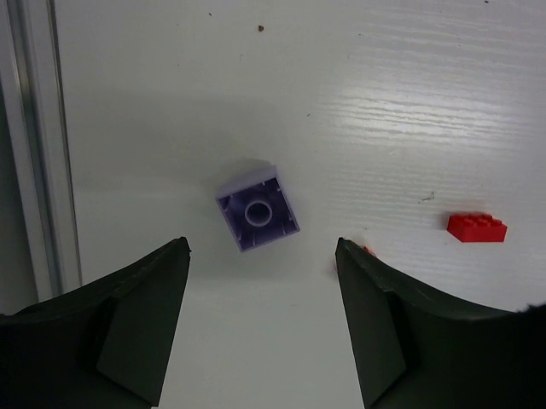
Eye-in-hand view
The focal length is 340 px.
Question: Which way should a wrist camera swing, right or left, to re-center its view from the lego at <252, 202> to the small red plastic brick at <469, 227>?
Answer: right

Question: A list of the two items meant to run from left to right was accidentally written right to left. Which item heads that mistaken list, the lego at <252, 202> or the small red plastic brick at <469, 227>?
Answer: the small red plastic brick

